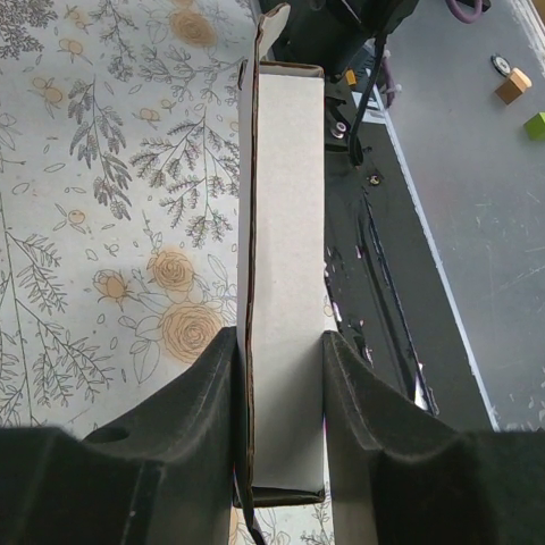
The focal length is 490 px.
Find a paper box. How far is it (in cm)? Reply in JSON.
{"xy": [281, 324], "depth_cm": 13.9}
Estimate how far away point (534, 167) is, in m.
0.594
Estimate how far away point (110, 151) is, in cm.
31.9
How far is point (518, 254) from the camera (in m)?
0.501
